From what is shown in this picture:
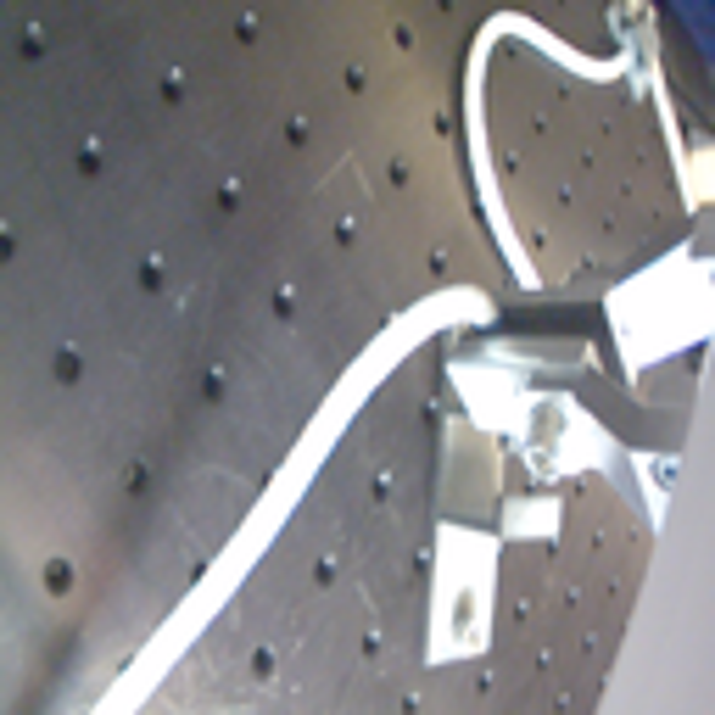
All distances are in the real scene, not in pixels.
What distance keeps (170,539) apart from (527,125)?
0.543 feet

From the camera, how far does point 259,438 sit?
14.3cm

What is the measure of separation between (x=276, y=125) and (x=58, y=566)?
97 mm

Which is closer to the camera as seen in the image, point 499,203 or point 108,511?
point 108,511

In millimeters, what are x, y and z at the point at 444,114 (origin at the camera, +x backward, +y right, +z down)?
(-183, 30, -59)

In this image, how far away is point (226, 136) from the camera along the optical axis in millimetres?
139

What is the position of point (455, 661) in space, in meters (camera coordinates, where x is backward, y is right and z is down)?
(-0.180, 0.034, 0.075)

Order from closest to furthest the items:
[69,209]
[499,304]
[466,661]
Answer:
[69,209]
[499,304]
[466,661]

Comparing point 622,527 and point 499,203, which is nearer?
point 499,203

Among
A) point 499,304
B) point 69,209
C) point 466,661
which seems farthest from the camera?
point 466,661

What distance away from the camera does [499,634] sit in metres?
0.19

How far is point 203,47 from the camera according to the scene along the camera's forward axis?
135 millimetres

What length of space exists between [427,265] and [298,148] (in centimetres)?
4.9

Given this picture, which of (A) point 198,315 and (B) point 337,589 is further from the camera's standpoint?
(B) point 337,589

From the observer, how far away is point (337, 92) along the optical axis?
15.8cm

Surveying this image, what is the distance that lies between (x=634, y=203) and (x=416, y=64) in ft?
0.46

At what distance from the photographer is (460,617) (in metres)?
0.18

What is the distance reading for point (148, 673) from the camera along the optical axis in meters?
0.11

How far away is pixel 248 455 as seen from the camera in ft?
0.46

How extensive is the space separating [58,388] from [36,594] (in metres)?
0.03

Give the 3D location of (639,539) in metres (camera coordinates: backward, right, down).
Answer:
(-0.254, 0.137, 0.066)

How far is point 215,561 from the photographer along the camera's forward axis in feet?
0.44

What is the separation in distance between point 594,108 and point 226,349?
18.9 cm
